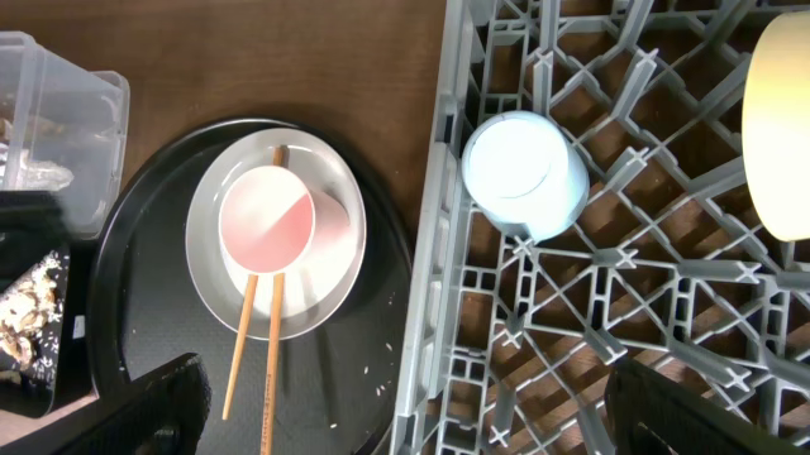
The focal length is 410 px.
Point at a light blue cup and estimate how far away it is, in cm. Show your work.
Pixel: (524, 175)
Edges: (481, 208), (568, 144)
Size in pixels = sqrt((568 - 481)^2 + (208 - 144)^2) = 108 px
Real size: about 5.6 cm
Distance from the camera = focal length * real size / size in pixels = 410 * 5.6 / 108 = 21.3 cm
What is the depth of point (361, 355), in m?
0.35
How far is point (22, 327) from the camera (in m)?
0.46
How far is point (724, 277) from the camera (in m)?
0.21
